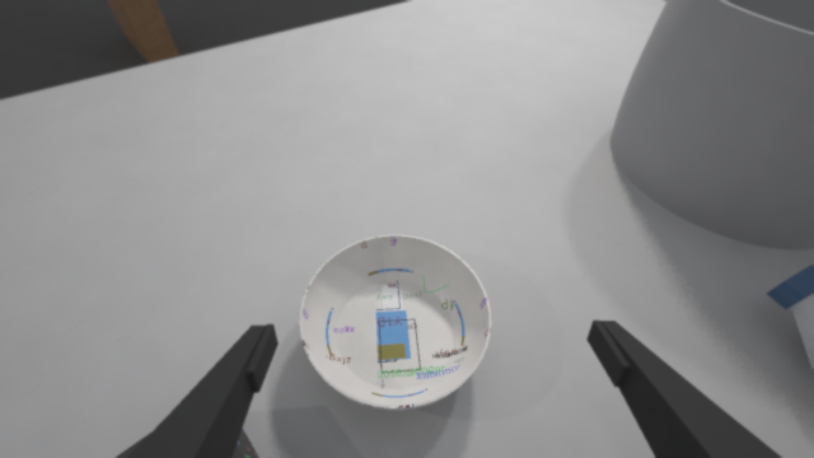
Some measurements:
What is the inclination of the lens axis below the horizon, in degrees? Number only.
49
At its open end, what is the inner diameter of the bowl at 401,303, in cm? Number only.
10.6
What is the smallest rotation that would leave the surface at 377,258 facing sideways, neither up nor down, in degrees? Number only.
33
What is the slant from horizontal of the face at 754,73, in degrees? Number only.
89
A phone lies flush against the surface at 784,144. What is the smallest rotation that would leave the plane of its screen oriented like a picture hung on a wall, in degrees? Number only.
2
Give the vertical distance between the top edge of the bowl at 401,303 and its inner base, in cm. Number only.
2.8
